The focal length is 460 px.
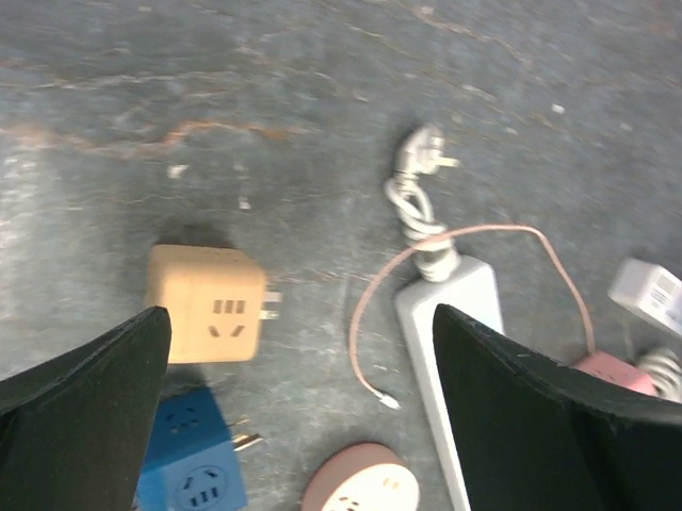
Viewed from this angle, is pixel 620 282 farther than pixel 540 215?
Yes

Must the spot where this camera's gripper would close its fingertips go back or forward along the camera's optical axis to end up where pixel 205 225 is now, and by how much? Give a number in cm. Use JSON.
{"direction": "forward", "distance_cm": 13.8}

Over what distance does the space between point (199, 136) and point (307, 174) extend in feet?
0.25

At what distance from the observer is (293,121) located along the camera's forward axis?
0.30 meters

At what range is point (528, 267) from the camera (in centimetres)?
44.1

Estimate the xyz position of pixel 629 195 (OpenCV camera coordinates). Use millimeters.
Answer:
(290, -61, 487)

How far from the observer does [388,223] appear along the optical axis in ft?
1.16

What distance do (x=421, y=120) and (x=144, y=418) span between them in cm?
28.9

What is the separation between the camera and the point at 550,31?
0.38 metres

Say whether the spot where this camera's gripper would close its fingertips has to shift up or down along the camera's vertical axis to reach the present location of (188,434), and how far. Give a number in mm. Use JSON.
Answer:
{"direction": "down", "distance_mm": 88}

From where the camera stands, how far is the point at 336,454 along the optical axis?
0.39 meters

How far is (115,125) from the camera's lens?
248mm

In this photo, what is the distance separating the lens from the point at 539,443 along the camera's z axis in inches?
3.33

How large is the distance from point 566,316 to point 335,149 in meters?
0.32

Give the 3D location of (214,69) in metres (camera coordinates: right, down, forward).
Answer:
(-0.075, -0.110, 0.266)

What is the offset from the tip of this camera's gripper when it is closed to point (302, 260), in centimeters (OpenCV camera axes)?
(-1.5, -1.6, 17.7)

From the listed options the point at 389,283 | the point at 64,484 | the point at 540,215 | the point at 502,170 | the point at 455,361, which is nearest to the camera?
the point at 64,484

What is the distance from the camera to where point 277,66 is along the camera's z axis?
0.28 m

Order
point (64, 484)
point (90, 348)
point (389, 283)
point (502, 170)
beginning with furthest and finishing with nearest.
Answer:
point (502, 170) > point (389, 283) > point (90, 348) > point (64, 484)

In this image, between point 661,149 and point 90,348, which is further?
point 661,149

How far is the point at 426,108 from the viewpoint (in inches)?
13.53

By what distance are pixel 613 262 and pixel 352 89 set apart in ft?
1.17

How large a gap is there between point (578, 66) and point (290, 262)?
11.87 inches

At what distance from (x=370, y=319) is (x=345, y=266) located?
0.173 feet

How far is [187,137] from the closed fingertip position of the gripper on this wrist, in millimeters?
169

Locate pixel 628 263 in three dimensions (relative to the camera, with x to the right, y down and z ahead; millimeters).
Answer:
(306, 9, 516)

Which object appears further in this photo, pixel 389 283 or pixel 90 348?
pixel 389 283
